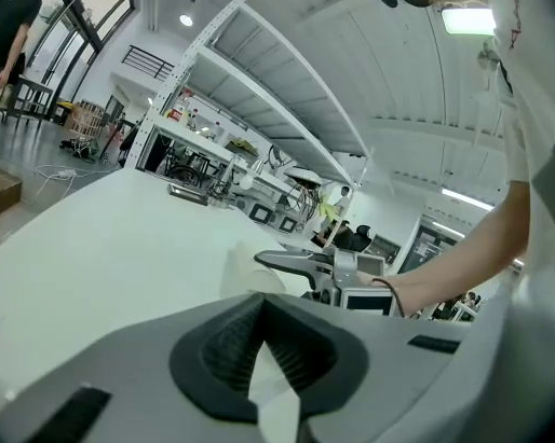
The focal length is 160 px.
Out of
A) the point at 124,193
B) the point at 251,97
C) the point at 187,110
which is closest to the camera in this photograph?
the point at 124,193

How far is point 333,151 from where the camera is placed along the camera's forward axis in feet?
6.759

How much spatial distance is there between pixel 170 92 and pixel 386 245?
531.6 centimetres

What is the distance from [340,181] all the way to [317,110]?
0.838 meters

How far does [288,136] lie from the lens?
126.3 cm

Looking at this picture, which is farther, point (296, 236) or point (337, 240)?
point (337, 240)

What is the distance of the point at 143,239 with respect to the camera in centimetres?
20.9

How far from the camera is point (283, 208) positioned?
1468 millimetres

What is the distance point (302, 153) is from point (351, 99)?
1621 mm

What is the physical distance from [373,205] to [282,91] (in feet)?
14.648

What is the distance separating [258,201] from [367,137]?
2.641 m

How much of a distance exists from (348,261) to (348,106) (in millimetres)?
2982

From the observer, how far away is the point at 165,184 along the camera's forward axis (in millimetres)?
569

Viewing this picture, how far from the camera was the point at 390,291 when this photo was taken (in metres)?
0.134

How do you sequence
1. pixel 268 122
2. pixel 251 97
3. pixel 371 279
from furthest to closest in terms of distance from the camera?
pixel 268 122, pixel 251 97, pixel 371 279

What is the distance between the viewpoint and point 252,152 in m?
1.204

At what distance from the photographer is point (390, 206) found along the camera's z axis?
4.282 m

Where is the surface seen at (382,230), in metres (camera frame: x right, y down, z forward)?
(3.042, 0.278, 4.351)

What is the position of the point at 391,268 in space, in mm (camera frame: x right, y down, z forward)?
(3188, 1349, 4074)

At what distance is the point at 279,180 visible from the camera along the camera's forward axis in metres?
1.074

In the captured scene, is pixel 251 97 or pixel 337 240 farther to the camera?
pixel 337 240

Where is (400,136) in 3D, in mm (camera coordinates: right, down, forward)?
(2157, -1425, 2283)

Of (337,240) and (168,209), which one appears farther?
(337,240)
